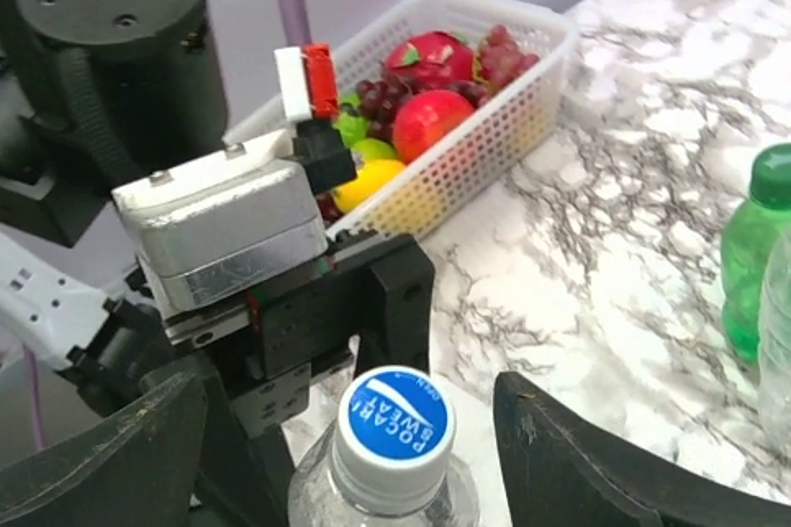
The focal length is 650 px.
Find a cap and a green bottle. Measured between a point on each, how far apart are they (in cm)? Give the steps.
Cap: at (395, 429), depth ≈ 15.3 cm
Green bottle: at (785, 172), depth ≈ 31.9 cm
Gap across the image ≈ 22.3 cm
Depth gap = 31.9 - 15.3 = 16.6 cm
Total distance = sqrt(gap across the image^2 + depth gap^2) = sqrt(22.3^2 + 16.6^2) = 27.8 cm
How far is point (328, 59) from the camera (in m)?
0.161
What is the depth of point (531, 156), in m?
0.644
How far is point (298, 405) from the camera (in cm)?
27.5
